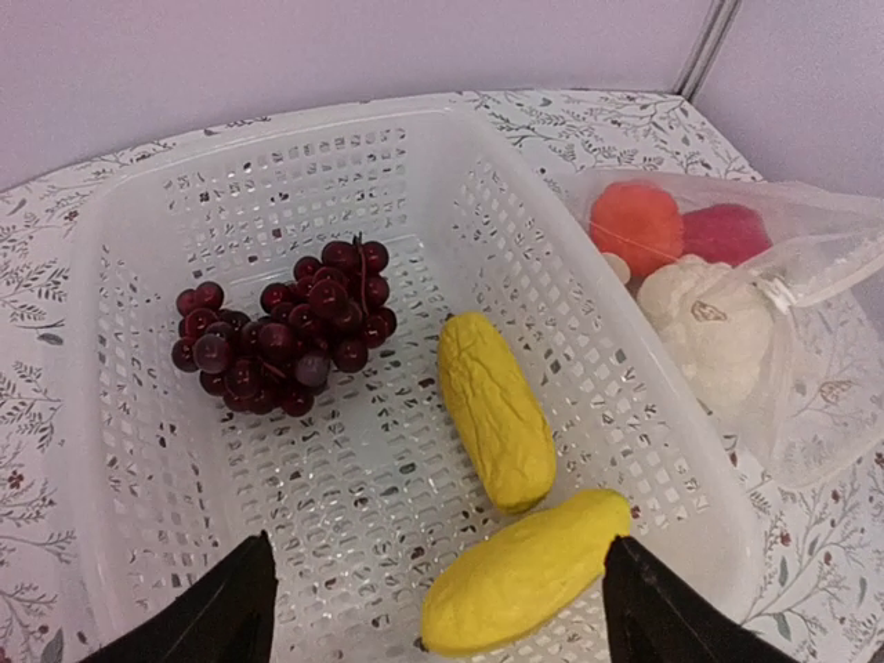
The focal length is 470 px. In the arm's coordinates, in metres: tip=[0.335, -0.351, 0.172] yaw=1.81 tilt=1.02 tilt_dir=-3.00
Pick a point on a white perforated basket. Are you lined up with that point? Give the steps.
White perforated basket: at (363, 489)
Spot straight below the gripper: (397, 582)
Gap right in the picture ≈ -0.020 m
Gap up in the picture ≈ 0.054 m
Picture right, in the arm's axes = (cos(yaw), sin(yaw)) = (cos(1.81), sin(1.81)) = (-0.237, 0.972)
Picture up, in the arm's axes = (-sin(yaw), cos(yaw)) = (-0.972, -0.237)
Move = gap right × picture right + gap up × picture up = -0.020 × (-0.237, 0.972) + 0.054 × (-0.972, -0.237) = (-0.048, -0.032) m
New position = tip + move = (0.335, -0.351) + (-0.048, -0.032) = (0.287, -0.383) m
Distance to move = √((-0.048)² + (-0.032)²) = 0.058 m
Lined up (within 0.02 m)? 0.058 ≥ 0.02, so no
